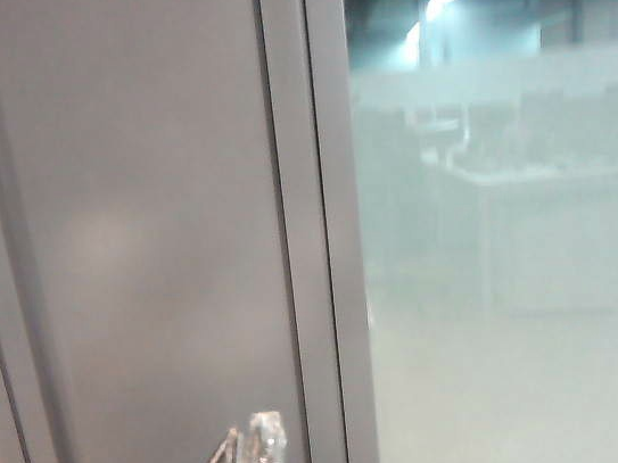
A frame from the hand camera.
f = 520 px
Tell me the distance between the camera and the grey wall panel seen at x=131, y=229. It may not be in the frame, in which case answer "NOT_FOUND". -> Looks like 14.5in.
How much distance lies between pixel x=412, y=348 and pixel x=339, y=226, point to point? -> About 5.7in, straight-line.
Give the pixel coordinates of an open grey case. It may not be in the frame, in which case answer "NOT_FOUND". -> NOT_FOUND
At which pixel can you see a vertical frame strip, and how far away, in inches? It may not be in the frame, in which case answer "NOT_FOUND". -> x=307, y=240, 14.0in
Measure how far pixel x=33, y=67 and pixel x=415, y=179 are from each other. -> Roughly 11.2in in a straight line.
